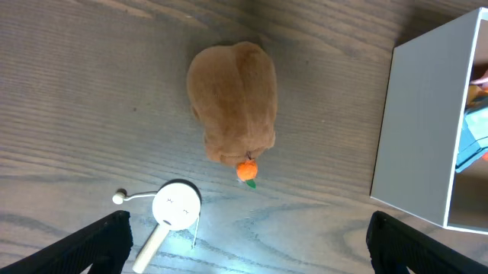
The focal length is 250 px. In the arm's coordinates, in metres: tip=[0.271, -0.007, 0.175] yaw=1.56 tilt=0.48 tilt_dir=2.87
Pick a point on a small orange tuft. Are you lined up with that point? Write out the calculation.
Small orange tuft: pixel (248, 167)
Going straight down, the gripper lands at: (223, 168)
Error right in the picture ≈ 0.022 m
Error up in the picture ≈ 0.007 m
Picture right, in the arm's axes = (cos(yaw), sin(yaw)) = (cos(1.56), sin(1.56)) = (0.011, 1.000)
Picture up, in the arm's axes = (-sin(yaw), cos(yaw)) = (-1.000, 0.011)
Move = error right × picture right + error up × picture up = 0.022 × (0.011, 1.000) + 0.007 × (-1.000, 0.011) = (-0.007, 0.022) m
Goal = tip + move = (0.271, -0.007) + (-0.007, 0.022) = (0.264, 0.015) m
Length of the move = √((-0.007)² + 0.022²) = 0.023 m
Lined up (within 0.02 m)? 0.023 ≥ 0.02, so no
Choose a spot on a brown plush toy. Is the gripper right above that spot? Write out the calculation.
Brown plush toy: pixel (231, 80)
Going straight down, the gripper lands at: (223, 168)
Error right in the picture ≈ 0.002 m
Error up in the picture ≈ 0.080 m
Picture right, in the arm's axes = (cos(yaw), sin(yaw)) = (cos(1.56), sin(1.56)) = (0.011, 1.000)
Picture up, in the arm's axes = (-sin(yaw), cos(yaw)) = (-1.000, 0.011)
Move = error right × picture right + error up × picture up = 0.002 × (0.011, 1.000) + 0.080 × (-1.000, 0.011) = (-0.080, 0.003) m
Goal = tip + move = (0.271, -0.007) + (-0.080, 0.003) = (0.191, -0.004) m
Length of the move = √((-0.080)² + 0.003²) = 0.080 m
Lined up (within 0.02 m)? 0.080 ≥ 0.02, so no
